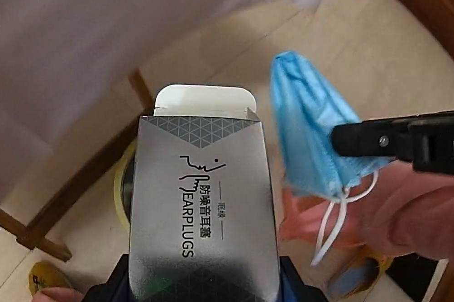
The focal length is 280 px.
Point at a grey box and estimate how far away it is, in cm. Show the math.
Location: (203, 241)
Edge pixels: (130, 234), (275, 230)
Span in the image = √((275 - 130)² + (234 - 230)²) = 145 px
Actual span ≈ 6.0 cm
Depth = focal length · actual span / span in the image = 280 · 6.0 / 145 = 11.6 cm
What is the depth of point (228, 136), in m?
0.126
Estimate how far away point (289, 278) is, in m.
0.103
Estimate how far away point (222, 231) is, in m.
0.112
